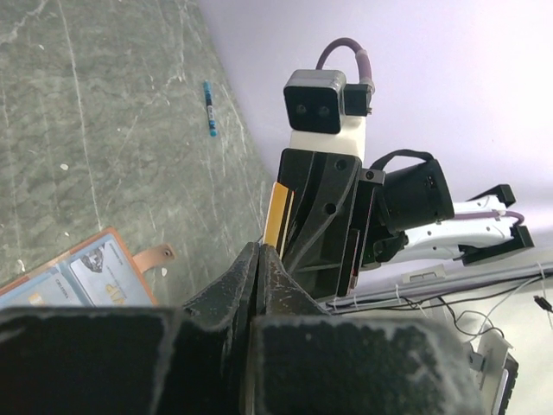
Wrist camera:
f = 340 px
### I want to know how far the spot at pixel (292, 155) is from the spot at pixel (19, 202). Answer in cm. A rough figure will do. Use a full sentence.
The distance separating the spot at pixel (292, 155) and the spot at pixel (19, 202) is roughly 24 centimeters.

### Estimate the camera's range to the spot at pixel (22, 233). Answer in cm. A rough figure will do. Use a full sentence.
Seen from the camera, the spot at pixel (22, 233) lies at a depth of 28 centimeters.

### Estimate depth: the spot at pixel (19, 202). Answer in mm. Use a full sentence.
Along the camera's viewing axis, the spot at pixel (19, 202) is 284 millimeters out.

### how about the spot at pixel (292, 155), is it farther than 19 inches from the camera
No.

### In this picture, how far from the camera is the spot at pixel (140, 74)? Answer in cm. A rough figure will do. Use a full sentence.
The camera sees the spot at pixel (140, 74) at a depth of 48 centimeters.

